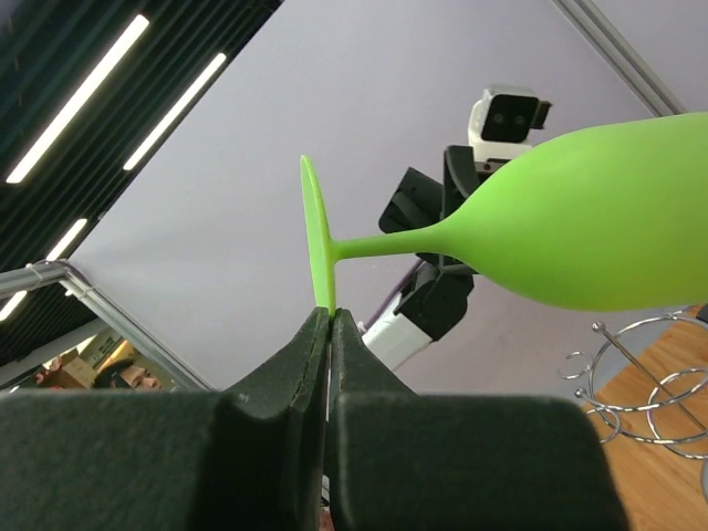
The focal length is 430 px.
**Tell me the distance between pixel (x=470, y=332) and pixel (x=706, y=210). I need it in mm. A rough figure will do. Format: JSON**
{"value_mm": 781}

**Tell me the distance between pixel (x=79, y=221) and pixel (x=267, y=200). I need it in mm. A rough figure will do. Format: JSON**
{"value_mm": 3107}

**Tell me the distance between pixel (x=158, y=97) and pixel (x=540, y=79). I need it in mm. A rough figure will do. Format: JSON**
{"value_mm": 2866}

